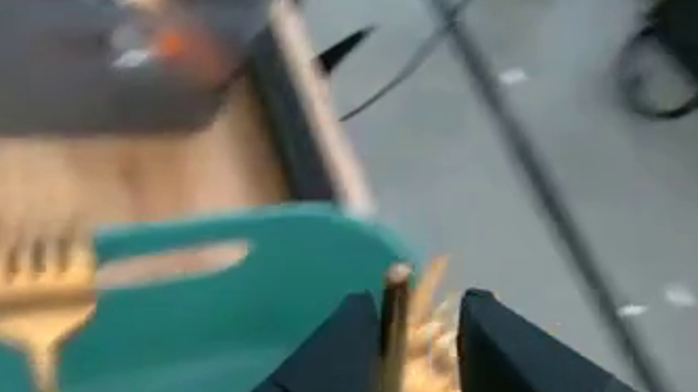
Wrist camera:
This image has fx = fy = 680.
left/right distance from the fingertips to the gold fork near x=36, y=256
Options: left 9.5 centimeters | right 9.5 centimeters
left 9.5 centimeters
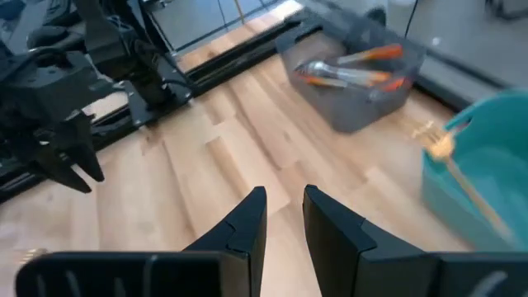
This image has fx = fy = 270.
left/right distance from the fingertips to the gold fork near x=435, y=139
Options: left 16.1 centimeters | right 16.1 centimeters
right 16.1 centimeters
